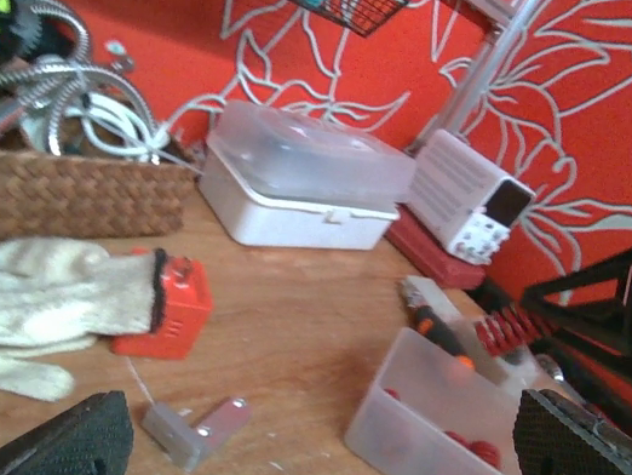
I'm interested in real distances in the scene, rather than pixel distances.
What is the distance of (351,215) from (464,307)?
0.236 m

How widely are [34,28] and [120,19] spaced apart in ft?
0.349

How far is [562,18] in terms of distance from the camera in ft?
2.478

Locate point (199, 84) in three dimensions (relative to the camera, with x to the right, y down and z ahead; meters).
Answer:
(-0.153, -0.200, 0.621)

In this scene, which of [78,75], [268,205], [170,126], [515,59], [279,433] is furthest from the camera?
[515,59]

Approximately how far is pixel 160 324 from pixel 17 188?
0.171m

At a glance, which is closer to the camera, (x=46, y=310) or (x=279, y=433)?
(x=46, y=310)

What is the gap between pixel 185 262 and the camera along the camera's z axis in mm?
388

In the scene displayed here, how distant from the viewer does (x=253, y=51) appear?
2.075 feet

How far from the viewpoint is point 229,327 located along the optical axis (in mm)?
438

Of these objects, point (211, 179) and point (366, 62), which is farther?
point (366, 62)

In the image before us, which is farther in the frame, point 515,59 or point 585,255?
point 515,59

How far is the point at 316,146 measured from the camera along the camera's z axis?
55.3 cm

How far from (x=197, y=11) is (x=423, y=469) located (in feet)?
1.778

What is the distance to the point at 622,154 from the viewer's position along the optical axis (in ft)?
2.224

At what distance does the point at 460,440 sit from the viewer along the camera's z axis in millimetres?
399

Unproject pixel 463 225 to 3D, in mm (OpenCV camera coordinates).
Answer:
(222, -17, 710)

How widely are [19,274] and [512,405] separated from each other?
37.6cm

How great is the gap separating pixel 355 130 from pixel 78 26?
0.409 m

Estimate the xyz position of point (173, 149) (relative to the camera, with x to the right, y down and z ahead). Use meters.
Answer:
(-0.150, -0.092, 0.501)

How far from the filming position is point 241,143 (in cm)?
55.5

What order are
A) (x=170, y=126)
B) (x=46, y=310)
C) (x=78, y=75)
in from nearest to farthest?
(x=46, y=310)
(x=78, y=75)
(x=170, y=126)

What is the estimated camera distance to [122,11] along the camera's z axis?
52.8cm
